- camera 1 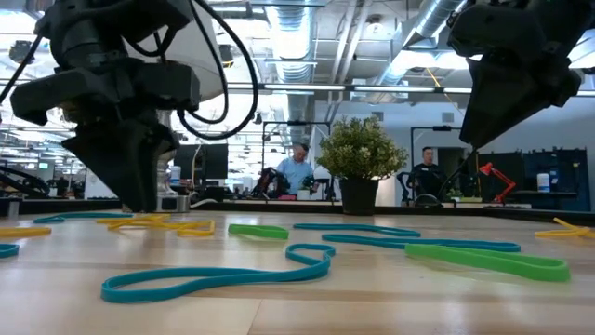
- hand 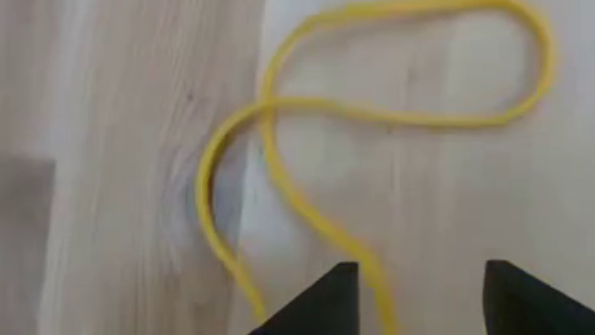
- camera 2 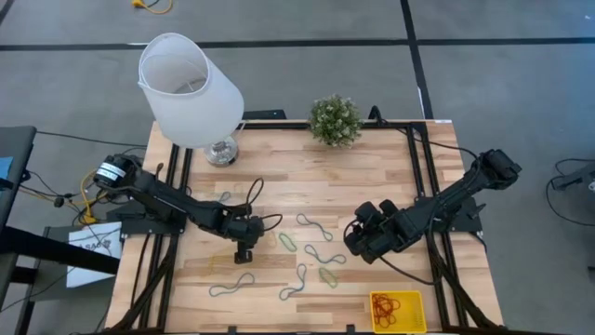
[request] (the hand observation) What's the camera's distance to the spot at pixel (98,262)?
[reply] It's about 0.133 metres away.
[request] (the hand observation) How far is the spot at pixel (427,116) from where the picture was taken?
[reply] 0.127 metres from the camera.
